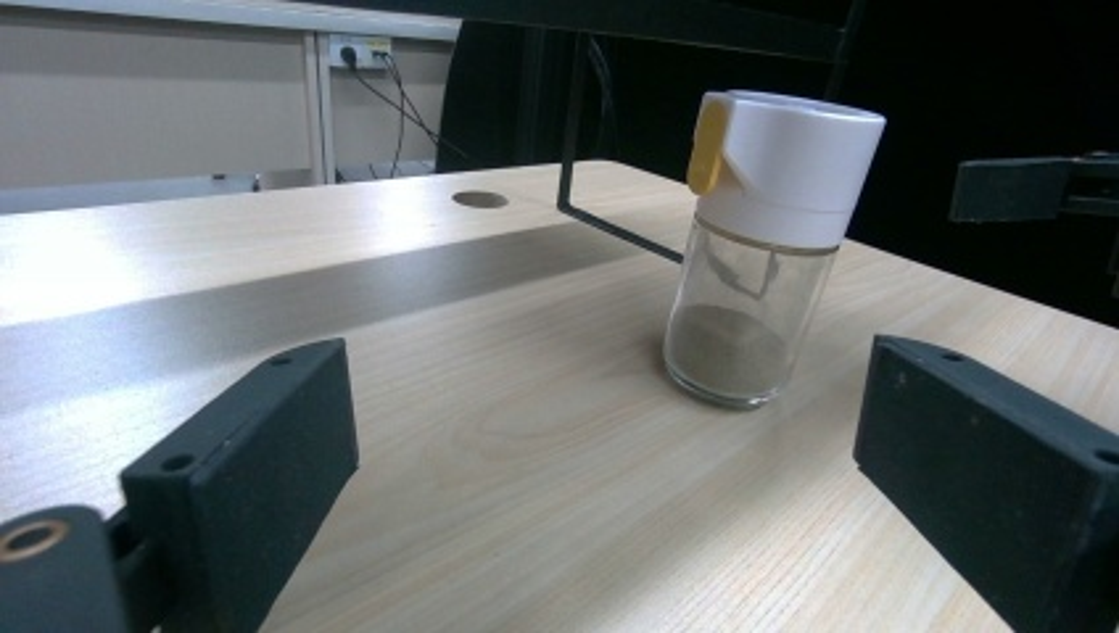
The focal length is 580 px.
Input: Please work out how wide the shaker at pixel column 782, row 151 is. Measure in centimetres. Format: JSON
Output: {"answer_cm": 5.4}
Input: I'd like the distance from the camera to the shaker at pixel column 782, row 151. Measure in centimetres. Format: JSON
Output: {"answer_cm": 19.1}
